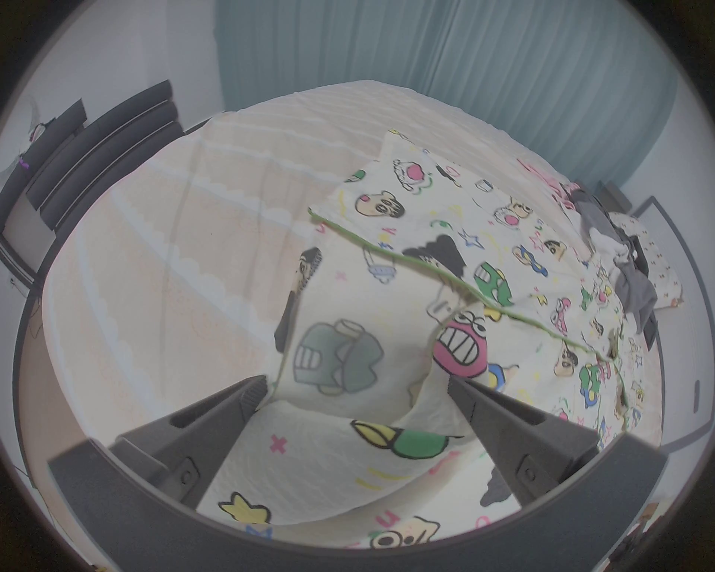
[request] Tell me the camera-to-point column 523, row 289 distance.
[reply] 13.8 cm
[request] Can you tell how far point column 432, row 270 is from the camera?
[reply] 13.0 cm
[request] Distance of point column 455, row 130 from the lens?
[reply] 37.4 cm
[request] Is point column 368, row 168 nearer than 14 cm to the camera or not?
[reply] No
